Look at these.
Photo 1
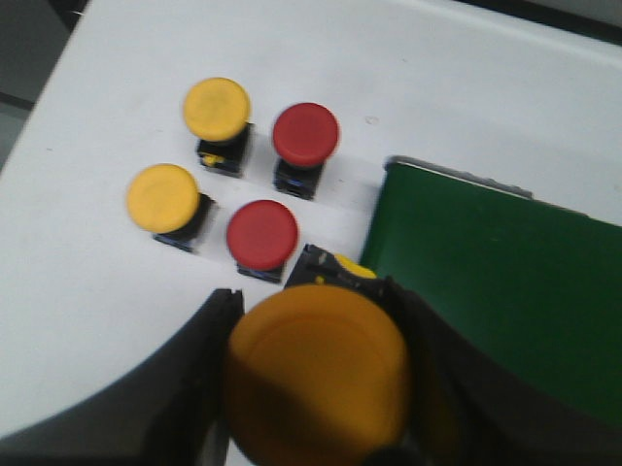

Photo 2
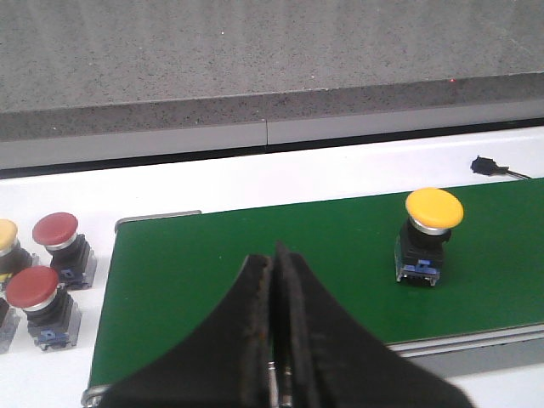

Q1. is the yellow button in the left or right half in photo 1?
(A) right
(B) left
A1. B

